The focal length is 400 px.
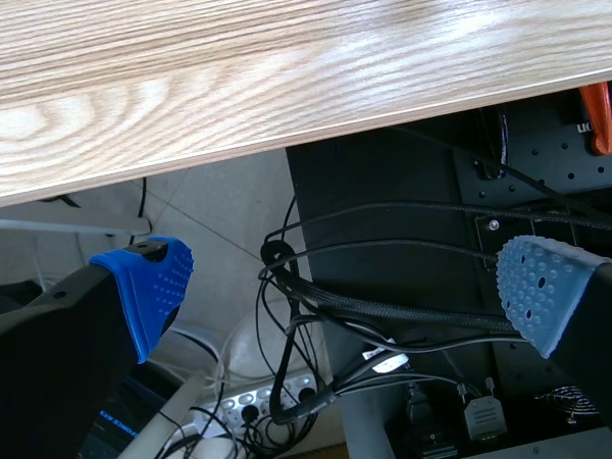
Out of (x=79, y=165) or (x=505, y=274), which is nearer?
(x=505, y=274)

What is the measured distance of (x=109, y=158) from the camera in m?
0.166

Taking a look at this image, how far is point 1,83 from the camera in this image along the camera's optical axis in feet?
0.548

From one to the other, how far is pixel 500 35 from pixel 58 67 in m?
0.185

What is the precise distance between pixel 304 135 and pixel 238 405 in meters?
0.825

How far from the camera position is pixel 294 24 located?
0.550ft

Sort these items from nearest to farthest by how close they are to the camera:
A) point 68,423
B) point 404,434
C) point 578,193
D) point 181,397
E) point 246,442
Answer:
point 68,423
point 404,434
point 578,193
point 181,397
point 246,442

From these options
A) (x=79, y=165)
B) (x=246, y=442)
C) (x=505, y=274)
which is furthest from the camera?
(x=246, y=442)

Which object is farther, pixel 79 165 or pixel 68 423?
pixel 79 165

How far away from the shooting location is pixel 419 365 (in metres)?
0.378

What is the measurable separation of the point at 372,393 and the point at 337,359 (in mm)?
50

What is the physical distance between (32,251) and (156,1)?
907 millimetres

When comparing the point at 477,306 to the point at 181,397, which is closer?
the point at 477,306

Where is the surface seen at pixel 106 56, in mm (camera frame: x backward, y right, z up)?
(-167, -82, 72)

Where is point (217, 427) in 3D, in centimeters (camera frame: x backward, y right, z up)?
(-84.2, -18.7, -42.2)

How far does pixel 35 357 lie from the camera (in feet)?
0.210

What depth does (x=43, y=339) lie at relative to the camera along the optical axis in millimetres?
66

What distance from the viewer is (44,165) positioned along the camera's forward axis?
165mm

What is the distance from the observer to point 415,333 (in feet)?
1.253

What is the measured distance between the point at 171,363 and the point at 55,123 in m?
0.819

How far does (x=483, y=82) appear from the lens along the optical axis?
6.57 inches

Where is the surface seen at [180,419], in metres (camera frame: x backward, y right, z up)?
(-0.671, -0.212, -0.322)

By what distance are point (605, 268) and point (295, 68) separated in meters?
0.132
